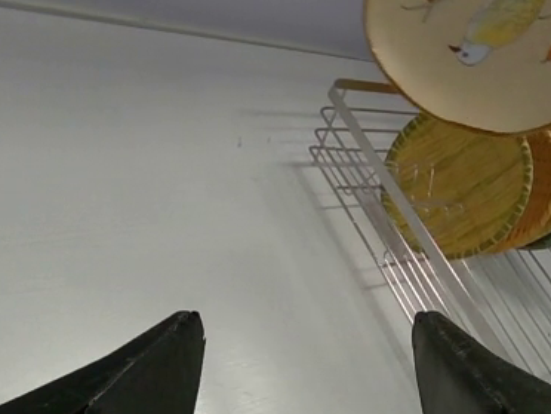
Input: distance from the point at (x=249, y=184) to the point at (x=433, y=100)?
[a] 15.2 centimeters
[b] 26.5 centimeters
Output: b
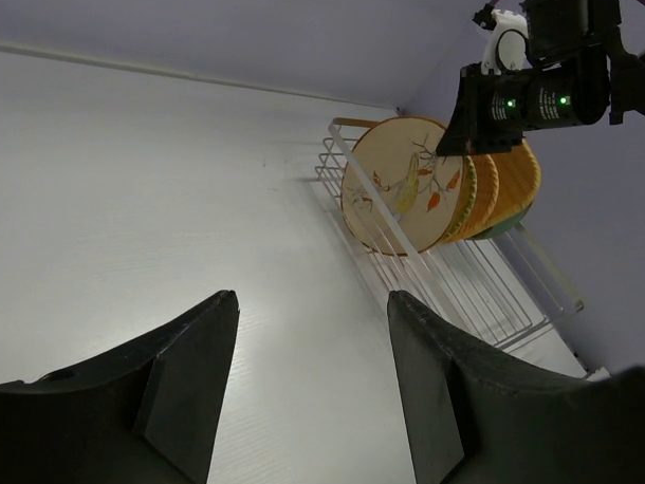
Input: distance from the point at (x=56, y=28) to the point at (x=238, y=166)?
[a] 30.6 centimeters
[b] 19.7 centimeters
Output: a
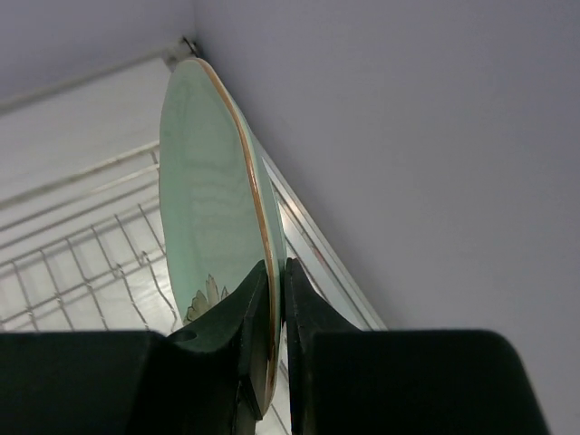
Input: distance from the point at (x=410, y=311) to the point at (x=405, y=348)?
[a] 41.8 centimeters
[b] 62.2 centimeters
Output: a
